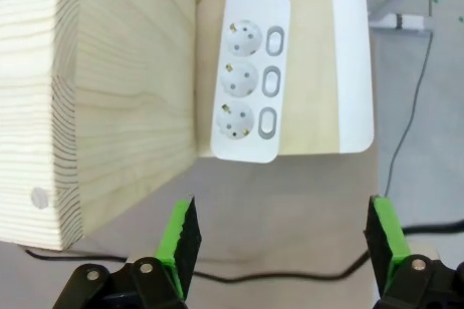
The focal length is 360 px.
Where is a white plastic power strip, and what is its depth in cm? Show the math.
Position in the image: (255, 38)
Edge pixels: (217, 72), (284, 78)
Span in pixels = sqrt((284 - 217)**2 + (78 - 72)**2) = 67 px
Real span ~ 6.9 cm
Distance = focal length * real span / span in pixels = 360 * 6.9 / 67 = 37.1 cm
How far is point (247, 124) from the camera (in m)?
0.364
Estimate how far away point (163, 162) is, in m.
0.264
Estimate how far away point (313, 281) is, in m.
0.453
